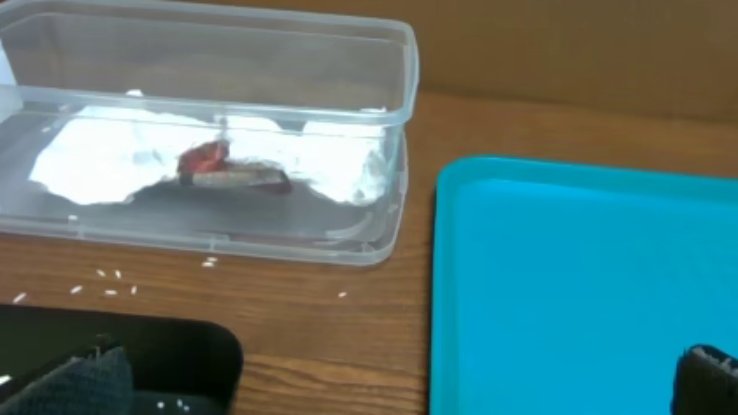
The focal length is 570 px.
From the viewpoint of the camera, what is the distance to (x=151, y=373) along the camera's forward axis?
0.279 metres

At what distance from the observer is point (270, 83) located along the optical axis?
19.47 inches

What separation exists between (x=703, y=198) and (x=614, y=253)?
0.394ft

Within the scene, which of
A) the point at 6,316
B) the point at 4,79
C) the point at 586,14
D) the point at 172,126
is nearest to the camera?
the point at 6,316

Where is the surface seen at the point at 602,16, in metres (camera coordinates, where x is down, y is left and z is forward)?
(-0.188, -0.230, 0.534)

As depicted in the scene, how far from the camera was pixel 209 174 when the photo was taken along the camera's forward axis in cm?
36.6

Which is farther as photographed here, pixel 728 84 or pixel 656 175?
pixel 728 84

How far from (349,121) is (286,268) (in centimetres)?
10.8

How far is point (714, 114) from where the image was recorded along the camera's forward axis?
0.582 metres

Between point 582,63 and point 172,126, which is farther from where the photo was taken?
point 582,63

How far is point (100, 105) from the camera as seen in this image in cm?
32.6

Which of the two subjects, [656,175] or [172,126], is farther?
[656,175]

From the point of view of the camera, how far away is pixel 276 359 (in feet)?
1.005

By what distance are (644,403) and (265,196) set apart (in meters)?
0.246

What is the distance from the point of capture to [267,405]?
285mm

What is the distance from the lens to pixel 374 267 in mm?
369

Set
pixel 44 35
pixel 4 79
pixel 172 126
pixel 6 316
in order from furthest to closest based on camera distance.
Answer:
pixel 44 35, pixel 4 79, pixel 172 126, pixel 6 316

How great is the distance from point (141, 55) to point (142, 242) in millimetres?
197

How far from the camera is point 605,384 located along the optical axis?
0.298 m

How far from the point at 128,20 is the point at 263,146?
22.2 centimetres

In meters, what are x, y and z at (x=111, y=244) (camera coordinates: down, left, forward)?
(0.023, 0.164, 0.376)

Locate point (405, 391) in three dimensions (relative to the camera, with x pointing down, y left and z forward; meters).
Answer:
(0.092, -0.019, 0.293)

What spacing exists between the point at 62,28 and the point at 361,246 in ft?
1.056
